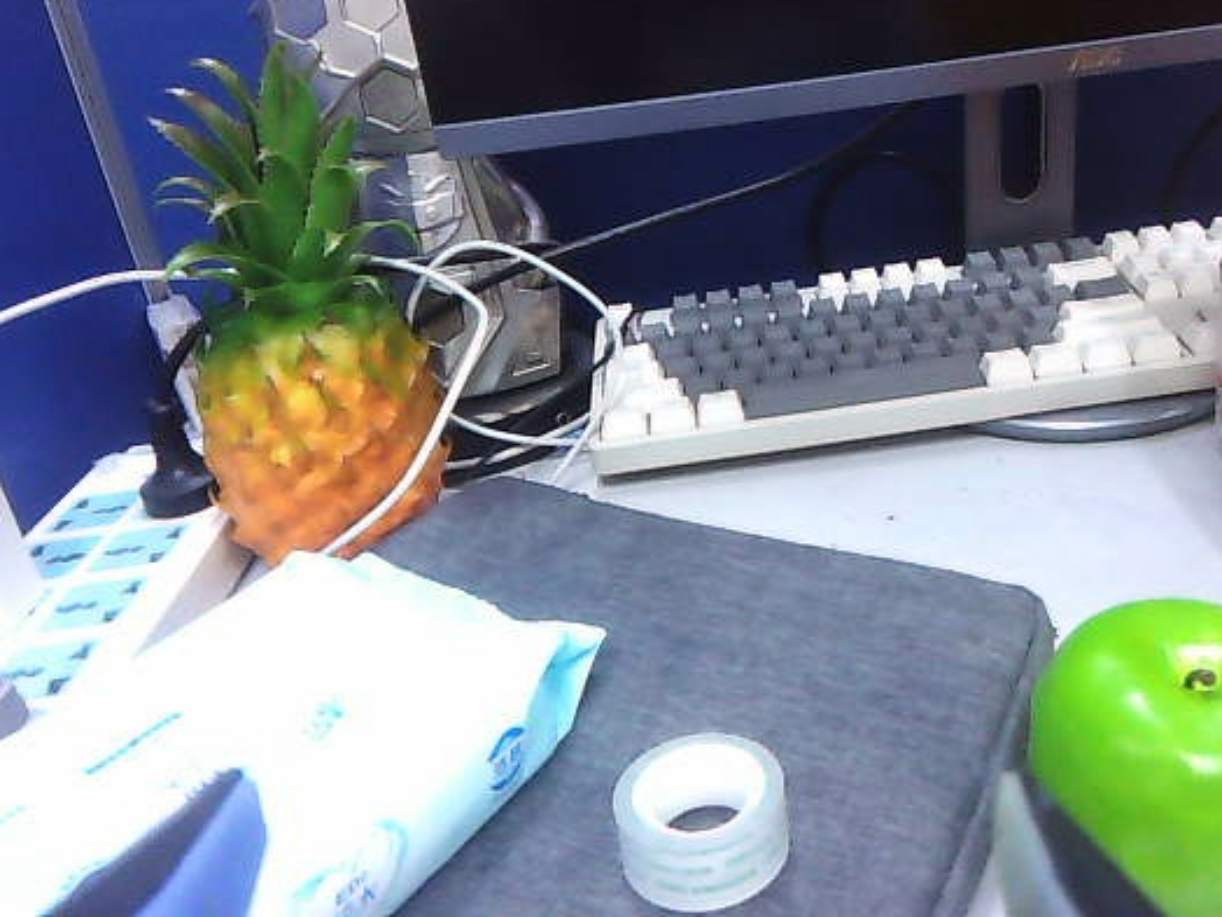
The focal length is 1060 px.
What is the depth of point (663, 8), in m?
0.472
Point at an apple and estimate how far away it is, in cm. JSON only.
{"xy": [1199, 752], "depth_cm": 24.4}
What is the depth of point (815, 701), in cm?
33.5
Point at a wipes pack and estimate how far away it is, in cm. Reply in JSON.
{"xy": [313, 729], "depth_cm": 29.4}
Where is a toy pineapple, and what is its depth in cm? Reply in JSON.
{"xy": [313, 407], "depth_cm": 43.1}
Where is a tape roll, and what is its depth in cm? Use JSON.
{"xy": [700, 820], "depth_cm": 29.1}
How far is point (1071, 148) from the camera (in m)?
0.611
